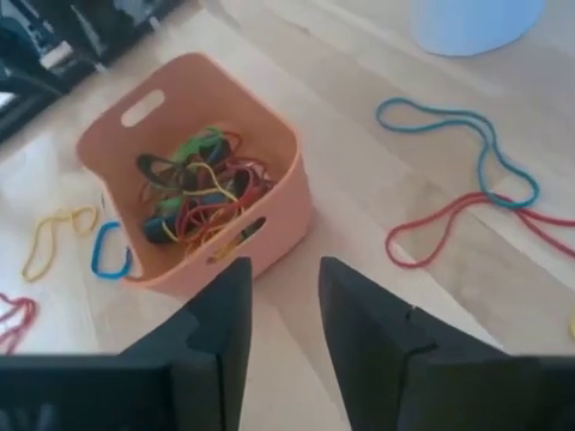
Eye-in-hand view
Q: What is the distance between the camera and pixel (x=345, y=42) (centimetres)?
A: 39.9 cm
Q: Relative to the camera, is pixel (x=278, y=260) nearer than pixel (x=235, y=374)?
A: No
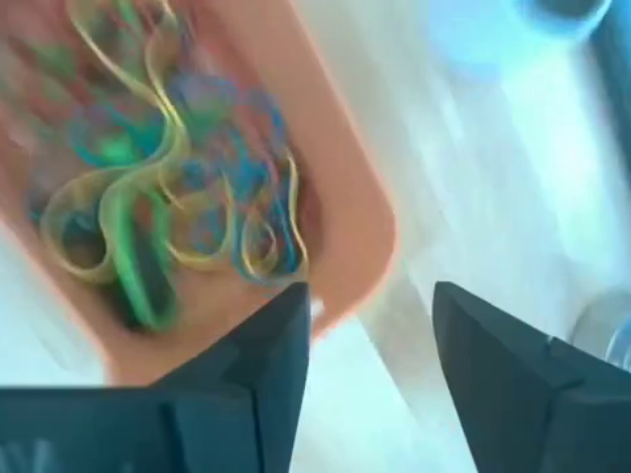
Q: What is the distance between the camera and pixel (x=380, y=329) (centimetres)?
A: 29.7 cm
Q: Relative to the camera, is pixel (x=251, y=250) nearer than pixel (x=410, y=86)?
A: Yes
